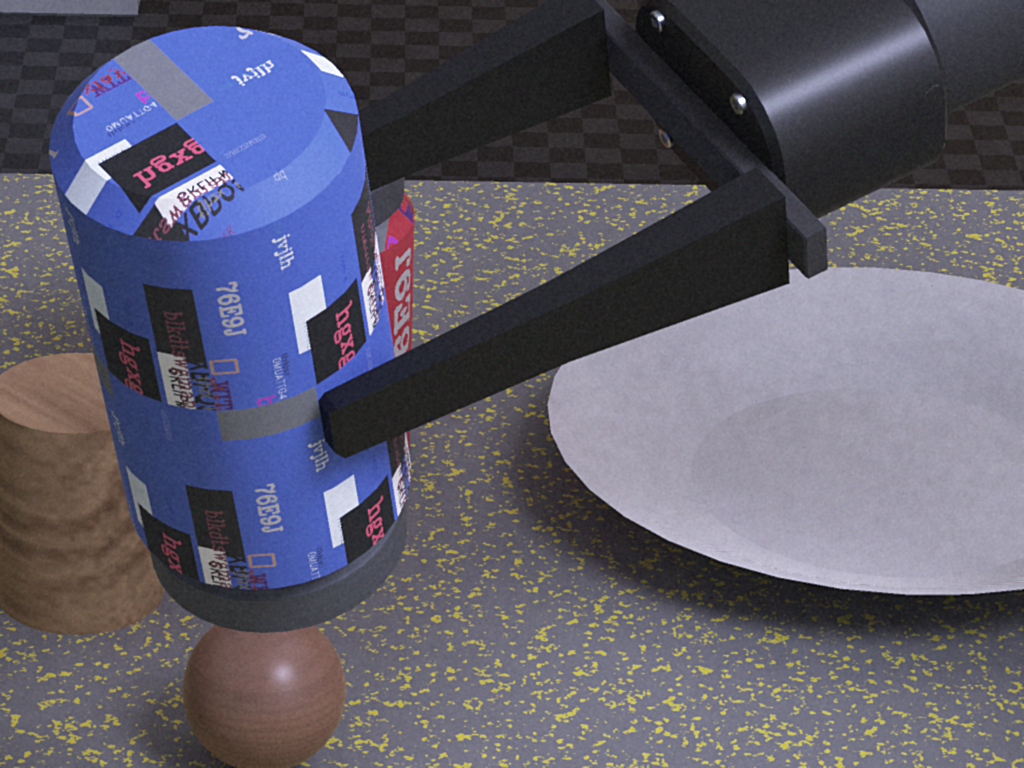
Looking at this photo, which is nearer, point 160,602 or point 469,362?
point 469,362

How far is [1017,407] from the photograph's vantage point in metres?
1.257

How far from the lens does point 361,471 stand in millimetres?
897

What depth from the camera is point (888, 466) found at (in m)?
1.226

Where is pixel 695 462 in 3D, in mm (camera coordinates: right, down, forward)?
(55, 23, 1224)

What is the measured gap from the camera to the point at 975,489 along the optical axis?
1.215 m

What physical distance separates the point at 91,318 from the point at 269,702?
207 millimetres

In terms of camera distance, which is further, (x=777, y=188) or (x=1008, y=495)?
(x=1008, y=495)

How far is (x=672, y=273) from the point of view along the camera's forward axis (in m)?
0.892

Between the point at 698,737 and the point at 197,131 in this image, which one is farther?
the point at 698,737

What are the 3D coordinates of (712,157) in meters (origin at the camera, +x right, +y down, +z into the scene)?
(0.045, -0.051, 0.921)

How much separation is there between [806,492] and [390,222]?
15.0cm

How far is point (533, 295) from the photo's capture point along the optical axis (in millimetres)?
886

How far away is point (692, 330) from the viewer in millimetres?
1270

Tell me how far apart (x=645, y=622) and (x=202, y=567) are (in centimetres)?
26.6

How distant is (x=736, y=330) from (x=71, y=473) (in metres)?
0.254

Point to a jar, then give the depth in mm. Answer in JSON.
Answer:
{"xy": [234, 319], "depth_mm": 847}

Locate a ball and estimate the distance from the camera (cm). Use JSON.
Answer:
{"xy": [263, 695], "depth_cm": 105.1}

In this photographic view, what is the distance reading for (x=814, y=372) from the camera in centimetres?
127.2
